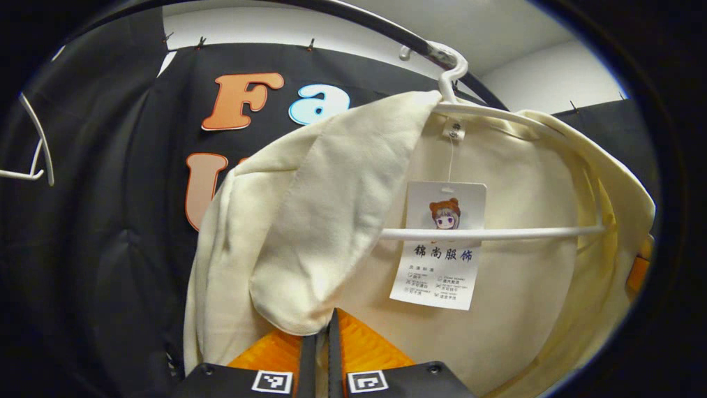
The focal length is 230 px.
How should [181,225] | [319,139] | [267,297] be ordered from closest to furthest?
[267,297] < [319,139] < [181,225]

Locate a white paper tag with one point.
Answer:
(440, 245)

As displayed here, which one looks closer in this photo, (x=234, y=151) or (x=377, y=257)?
(x=377, y=257)

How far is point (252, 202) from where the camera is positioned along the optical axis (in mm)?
148

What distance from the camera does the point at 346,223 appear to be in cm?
11.2

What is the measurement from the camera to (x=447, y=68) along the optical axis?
164 millimetres

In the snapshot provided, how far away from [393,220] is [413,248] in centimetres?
2.4

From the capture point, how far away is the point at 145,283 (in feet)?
1.541

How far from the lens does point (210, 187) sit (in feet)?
1.917

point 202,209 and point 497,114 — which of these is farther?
point 202,209

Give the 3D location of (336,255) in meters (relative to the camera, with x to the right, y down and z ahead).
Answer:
(-0.008, 0.032, 0.108)

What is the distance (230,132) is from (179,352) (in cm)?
104.2

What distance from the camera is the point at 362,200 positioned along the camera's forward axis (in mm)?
114

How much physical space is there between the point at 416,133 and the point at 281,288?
0.406ft

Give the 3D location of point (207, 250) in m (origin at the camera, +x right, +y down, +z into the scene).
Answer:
(-0.119, 0.048, 0.151)

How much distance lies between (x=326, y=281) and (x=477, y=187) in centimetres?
10.7

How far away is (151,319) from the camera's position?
446mm

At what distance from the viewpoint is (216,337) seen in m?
0.106
